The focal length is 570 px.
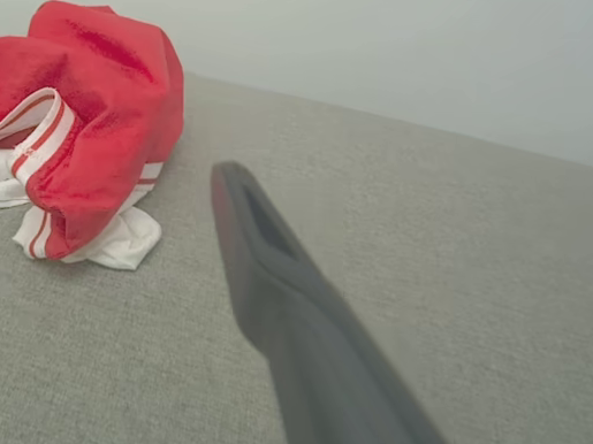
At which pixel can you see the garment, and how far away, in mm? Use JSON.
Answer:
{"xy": [76, 100], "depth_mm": 280}

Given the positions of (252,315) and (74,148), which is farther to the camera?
(74,148)

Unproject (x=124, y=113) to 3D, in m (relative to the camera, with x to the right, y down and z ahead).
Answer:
(-0.084, -0.054, 0.274)

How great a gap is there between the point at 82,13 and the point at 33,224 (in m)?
0.136

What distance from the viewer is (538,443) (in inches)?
11.50

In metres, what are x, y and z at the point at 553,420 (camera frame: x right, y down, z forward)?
(0.109, 0.086, 0.304)

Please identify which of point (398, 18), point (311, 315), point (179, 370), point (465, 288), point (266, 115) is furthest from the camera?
point (398, 18)

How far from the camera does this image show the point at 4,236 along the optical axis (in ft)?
0.907

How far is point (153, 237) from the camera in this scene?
304mm

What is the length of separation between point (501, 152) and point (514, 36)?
238 mm

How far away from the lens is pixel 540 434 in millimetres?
296

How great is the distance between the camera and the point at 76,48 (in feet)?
0.994

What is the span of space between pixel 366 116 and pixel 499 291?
0.228 m

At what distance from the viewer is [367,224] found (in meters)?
0.383

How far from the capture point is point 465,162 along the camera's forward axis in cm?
50.3

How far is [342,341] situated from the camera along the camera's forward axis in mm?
73

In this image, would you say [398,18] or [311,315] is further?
[398,18]

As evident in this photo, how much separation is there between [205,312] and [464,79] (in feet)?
1.833
